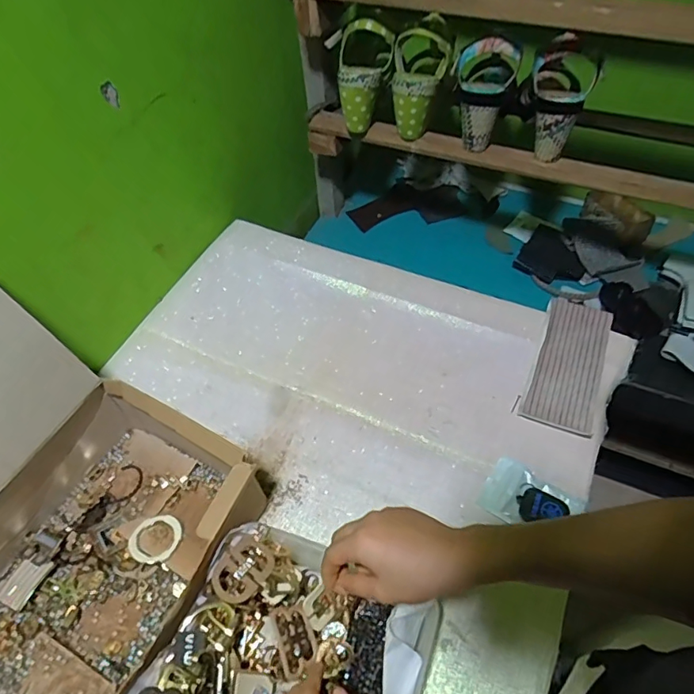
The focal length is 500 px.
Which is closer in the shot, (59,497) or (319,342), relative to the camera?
(59,497)

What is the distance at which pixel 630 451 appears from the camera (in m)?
1.076

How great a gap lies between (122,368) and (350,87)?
0.493 metres

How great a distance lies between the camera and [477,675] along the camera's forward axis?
44.7 centimetres

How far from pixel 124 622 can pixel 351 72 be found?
709mm

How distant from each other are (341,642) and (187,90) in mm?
661

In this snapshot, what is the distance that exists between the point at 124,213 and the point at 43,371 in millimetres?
233

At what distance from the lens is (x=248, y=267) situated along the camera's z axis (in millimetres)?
743

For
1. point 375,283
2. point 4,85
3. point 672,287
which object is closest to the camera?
point 4,85

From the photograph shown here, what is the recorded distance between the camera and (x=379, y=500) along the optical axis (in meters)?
0.543

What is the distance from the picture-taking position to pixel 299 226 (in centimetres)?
102.7

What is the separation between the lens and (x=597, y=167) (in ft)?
2.153

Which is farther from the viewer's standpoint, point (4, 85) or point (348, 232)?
point (348, 232)

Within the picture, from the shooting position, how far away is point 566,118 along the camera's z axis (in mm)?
619

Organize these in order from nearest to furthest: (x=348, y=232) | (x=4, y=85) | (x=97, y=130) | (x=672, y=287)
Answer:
(x=4, y=85) → (x=97, y=130) → (x=672, y=287) → (x=348, y=232)

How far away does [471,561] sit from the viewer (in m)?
0.356

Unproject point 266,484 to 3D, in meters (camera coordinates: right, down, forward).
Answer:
(-0.090, 0.154, 0.555)

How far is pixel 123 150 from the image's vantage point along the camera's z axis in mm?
582

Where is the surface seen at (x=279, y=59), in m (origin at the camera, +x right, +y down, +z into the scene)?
(-0.108, -0.458, 0.789)

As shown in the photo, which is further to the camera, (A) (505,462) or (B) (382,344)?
(B) (382,344)

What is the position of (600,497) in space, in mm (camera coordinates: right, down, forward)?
(630, 375, 1232)

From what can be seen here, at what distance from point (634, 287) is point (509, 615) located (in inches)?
23.59

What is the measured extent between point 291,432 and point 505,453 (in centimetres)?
25.2
